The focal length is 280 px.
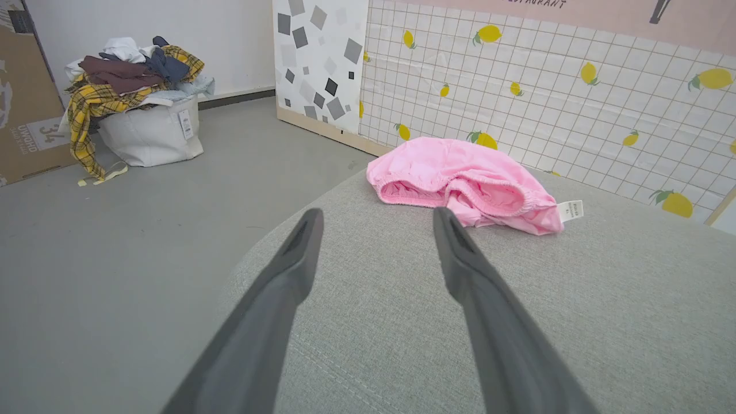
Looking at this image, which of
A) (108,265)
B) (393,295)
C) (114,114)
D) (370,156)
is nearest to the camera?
(393,295)

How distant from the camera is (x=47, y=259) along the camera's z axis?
723mm

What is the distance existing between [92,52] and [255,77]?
81.7 centimetres

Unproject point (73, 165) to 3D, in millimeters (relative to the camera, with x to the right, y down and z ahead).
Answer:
(-1183, -128, 1104)

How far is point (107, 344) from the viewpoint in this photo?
0.557 m

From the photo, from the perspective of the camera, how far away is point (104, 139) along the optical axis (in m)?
1.067

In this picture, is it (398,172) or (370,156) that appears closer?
(398,172)

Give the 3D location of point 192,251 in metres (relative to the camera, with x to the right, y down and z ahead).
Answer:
(-0.483, 0.154, 0.789)

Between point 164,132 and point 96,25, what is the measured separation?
611 millimetres

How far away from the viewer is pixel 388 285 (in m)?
0.278

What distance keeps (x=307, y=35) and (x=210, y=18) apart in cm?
63.8

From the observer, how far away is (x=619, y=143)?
82.0 centimetres

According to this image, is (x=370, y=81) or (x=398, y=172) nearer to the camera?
(x=398, y=172)

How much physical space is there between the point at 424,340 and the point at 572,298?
0.157 m

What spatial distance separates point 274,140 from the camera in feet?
4.702

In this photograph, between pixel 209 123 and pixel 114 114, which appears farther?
pixel 209 123

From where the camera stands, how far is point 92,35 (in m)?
1.140

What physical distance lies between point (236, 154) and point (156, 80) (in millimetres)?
399

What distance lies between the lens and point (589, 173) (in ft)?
2.936

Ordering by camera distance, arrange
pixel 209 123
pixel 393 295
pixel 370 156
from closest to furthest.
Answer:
1. pixel 393 295
2. pixel 370 156
3. pixel 209 123

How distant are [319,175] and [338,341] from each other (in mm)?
981

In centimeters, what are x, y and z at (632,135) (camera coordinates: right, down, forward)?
(78.3, -17.8, 79.5)

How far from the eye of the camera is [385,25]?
1.054 metres
